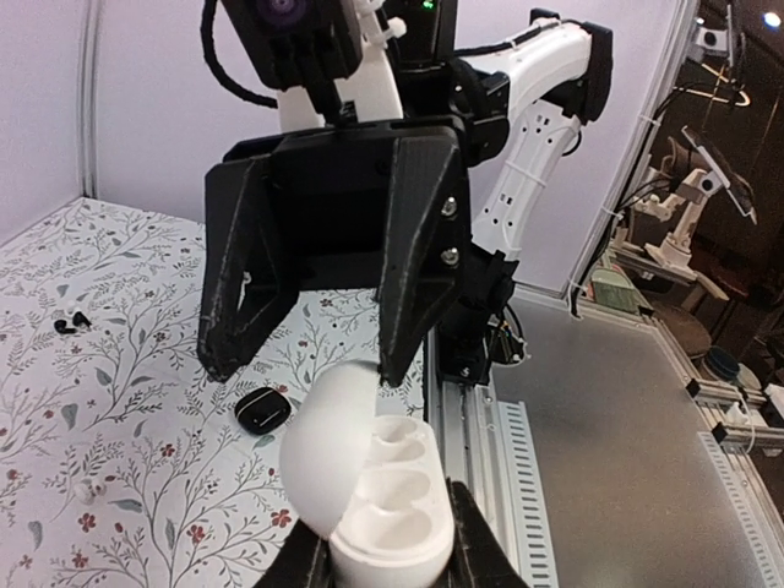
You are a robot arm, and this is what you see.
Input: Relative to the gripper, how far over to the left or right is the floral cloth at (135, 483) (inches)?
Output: 8.7 inches to the left
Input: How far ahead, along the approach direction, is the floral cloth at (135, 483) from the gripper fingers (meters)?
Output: 0.126 meters
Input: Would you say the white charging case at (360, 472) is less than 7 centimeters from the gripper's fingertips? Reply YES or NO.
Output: YES
